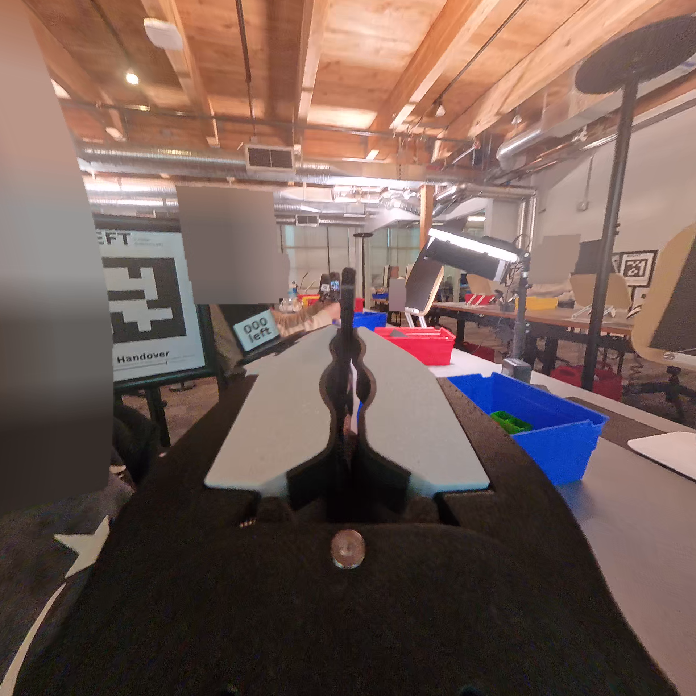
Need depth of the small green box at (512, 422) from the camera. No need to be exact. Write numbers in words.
fifty-two centimetres
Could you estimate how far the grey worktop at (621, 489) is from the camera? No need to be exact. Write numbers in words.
forty centimetres
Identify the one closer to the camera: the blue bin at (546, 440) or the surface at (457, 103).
the blue bin at (546, 440)
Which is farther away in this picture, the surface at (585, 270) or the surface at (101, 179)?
the surface at (101, 179)
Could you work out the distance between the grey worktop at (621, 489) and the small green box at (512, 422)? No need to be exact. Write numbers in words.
sixteen centimetres
